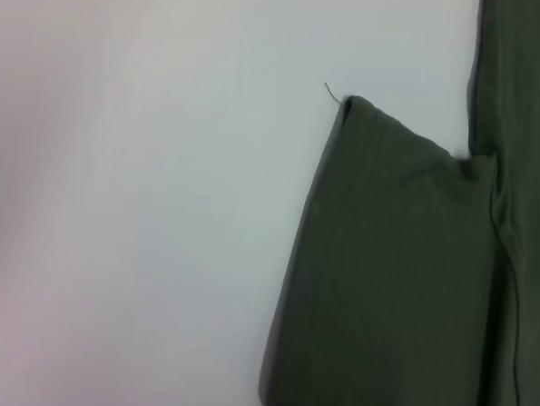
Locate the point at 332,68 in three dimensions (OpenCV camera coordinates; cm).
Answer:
(2.8, -6.1, 25.2)

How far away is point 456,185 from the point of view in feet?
0.945

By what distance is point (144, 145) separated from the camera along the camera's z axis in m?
0.196

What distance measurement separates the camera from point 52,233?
171mm

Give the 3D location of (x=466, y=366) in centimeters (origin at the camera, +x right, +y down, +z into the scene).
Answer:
(9.1, 7.6, 26.2)

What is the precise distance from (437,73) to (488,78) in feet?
0.150

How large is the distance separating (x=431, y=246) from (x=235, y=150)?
11.2cm

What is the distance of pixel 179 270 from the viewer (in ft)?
0.633

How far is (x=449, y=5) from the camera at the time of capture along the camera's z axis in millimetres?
322

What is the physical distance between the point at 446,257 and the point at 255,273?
0.110 metres

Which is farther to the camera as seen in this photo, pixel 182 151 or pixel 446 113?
pixel 446 113

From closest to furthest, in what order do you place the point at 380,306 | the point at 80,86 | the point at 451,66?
1. the point at 80,86
2. the point at 380,306
3. the point at 451,66

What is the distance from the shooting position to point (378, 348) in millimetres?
233

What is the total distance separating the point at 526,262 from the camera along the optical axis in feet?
0.980

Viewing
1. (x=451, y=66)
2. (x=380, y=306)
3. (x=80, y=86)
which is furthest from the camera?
(x=451, y=66)

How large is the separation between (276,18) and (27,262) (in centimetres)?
14.4

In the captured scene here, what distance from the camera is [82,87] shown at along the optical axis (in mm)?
185

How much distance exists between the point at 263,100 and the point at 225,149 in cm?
2.9

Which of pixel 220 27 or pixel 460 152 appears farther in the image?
pixel 460 152

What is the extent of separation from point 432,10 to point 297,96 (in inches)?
4.82

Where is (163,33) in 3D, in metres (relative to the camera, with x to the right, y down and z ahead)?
(-0.040, -0.064, 0.209)

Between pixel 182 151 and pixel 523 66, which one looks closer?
pixel 182 151

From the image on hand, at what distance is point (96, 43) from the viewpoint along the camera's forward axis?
0.192m
